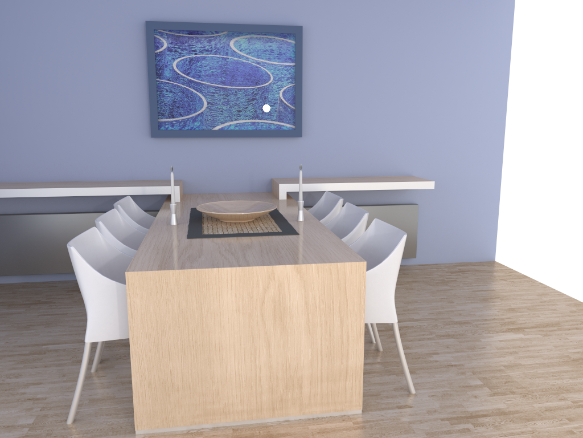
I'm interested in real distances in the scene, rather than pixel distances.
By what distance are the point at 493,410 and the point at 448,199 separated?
2654mm

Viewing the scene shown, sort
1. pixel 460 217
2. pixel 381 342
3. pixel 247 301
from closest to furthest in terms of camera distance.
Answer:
pixel 247 301
pixel 381 342
pixel 460 217

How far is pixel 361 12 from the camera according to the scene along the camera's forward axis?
4.28m

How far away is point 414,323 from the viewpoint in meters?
3.37

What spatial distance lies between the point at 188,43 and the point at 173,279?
2.59m

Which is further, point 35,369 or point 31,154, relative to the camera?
point 31,154

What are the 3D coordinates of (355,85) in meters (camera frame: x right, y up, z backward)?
(0.56, 1.16, -4.38)

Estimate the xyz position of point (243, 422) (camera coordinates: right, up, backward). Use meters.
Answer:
(-0.21, -0.89, -2.22)

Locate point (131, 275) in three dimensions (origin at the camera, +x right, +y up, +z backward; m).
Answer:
(-0.64, -0.23, -2.03)

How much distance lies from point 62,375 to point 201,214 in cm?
123

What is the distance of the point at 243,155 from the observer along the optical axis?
14.2ft

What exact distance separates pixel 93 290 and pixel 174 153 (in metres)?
2.24

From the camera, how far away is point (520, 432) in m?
2.17

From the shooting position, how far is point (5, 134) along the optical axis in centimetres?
400

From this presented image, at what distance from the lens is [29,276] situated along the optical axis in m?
4.23

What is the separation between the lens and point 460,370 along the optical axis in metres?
2.71

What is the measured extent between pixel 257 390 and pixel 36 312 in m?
2.12

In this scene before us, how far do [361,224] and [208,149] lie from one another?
1844 mm

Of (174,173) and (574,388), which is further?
(174,173)

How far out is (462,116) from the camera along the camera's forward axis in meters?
4.59

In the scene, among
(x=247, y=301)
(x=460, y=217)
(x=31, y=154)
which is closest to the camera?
(x=247, y=301)

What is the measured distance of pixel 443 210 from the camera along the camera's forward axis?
4.73 m

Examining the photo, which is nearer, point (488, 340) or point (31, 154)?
point (488, 340)
